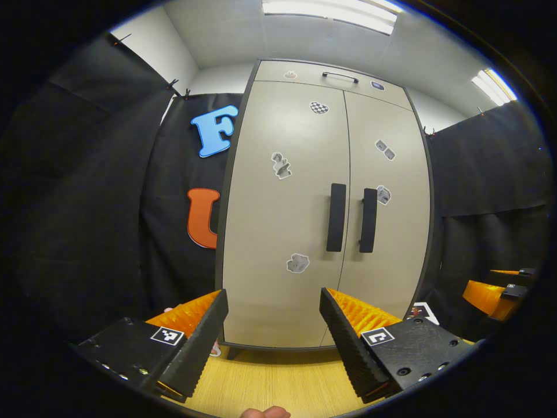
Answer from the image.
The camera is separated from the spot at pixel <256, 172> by 35 cm.
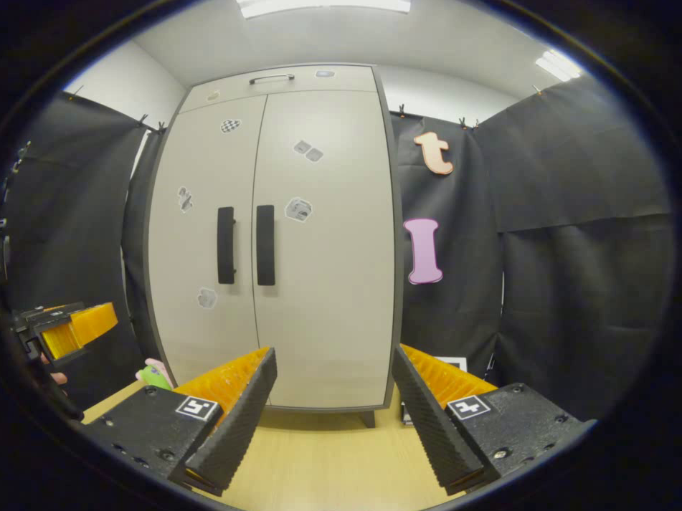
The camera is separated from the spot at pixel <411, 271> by 94 cm.
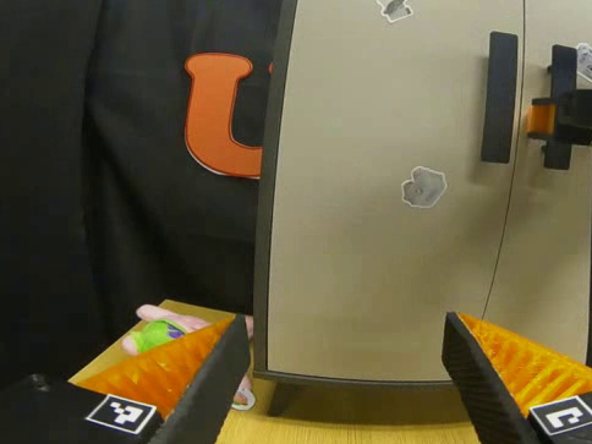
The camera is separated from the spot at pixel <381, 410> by 51 cm.
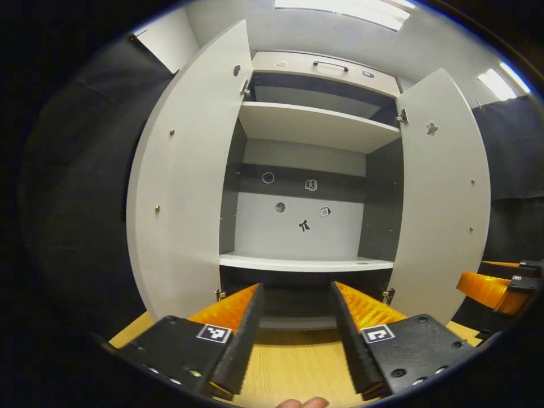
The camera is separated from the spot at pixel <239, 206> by 63 cm.
